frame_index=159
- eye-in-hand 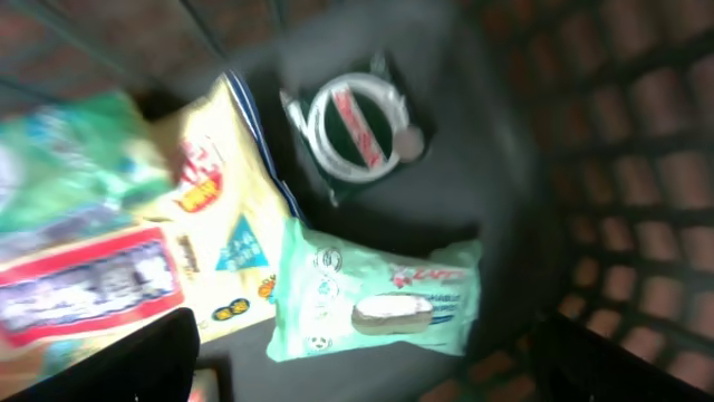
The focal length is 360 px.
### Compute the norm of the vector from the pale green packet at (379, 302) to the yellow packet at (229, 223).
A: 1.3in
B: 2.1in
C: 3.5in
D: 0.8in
C: 3.5in

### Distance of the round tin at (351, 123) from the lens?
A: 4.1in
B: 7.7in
B: 7.7in

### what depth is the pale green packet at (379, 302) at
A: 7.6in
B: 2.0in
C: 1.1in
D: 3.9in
A: 7.6in

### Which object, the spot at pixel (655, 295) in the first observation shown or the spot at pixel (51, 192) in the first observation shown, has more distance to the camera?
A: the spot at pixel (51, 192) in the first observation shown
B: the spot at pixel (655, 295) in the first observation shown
B: the spot at pixel (655, 295) in the first observation shown

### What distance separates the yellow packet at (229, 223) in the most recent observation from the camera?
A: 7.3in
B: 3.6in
A: 7.3in

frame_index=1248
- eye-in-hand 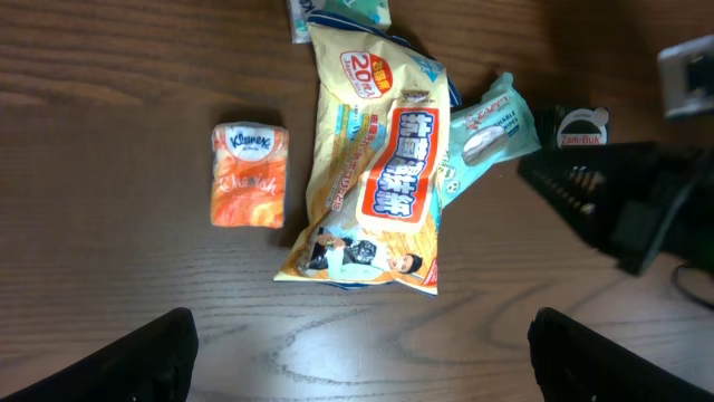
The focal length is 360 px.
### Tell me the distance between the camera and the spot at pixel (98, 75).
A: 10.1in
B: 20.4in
A: 10.1in

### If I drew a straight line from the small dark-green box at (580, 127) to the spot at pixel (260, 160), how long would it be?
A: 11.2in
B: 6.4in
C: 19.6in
A: 11.2in

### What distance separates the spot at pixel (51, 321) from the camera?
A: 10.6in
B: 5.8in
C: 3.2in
A: 10.6in

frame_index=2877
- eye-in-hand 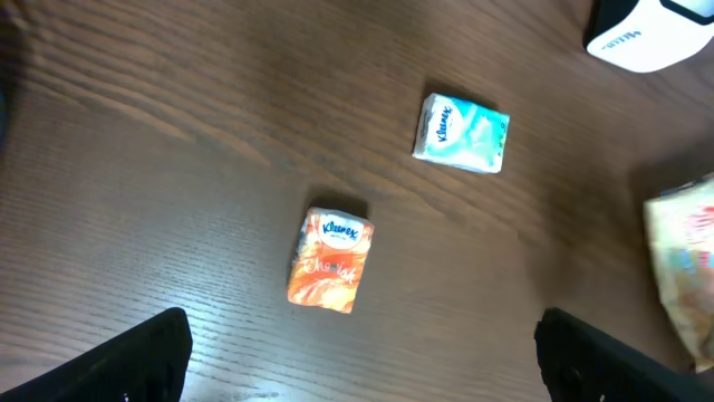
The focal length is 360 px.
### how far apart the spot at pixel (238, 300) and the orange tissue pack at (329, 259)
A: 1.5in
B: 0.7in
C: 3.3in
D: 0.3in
C: 3.3in

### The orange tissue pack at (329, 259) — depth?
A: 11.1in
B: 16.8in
A: 11.1in

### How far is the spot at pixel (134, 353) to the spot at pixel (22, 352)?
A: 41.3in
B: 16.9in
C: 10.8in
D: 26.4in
C: 10.8in

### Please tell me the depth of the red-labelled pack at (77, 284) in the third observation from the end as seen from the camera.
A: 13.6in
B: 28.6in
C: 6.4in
C: 6.4in

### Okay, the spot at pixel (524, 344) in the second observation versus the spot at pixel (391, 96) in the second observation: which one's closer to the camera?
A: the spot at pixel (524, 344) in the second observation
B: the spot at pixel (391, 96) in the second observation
B: the spot at pixel (391, 96) in the second observation

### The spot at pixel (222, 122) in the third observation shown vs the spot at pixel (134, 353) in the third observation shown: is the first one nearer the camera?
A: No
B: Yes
A: No

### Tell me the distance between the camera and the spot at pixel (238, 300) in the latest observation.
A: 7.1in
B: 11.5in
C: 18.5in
B: 11.5in

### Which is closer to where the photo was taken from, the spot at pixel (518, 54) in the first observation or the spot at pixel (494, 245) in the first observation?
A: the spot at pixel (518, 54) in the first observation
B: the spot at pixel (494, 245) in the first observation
A: the spot at pixel (518, 54) in the first observation

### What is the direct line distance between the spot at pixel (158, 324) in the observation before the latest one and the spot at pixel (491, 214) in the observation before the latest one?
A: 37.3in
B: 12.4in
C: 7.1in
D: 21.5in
B: 12.4in

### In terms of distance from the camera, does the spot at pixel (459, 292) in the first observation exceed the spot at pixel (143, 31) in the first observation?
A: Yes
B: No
A: Yes

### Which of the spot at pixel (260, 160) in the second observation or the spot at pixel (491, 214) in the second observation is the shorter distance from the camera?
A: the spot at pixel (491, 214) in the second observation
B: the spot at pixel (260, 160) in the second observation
B: the spot at pixel (260, 160) in the second observation

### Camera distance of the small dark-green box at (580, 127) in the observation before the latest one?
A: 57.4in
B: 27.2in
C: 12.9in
C: 12.9in

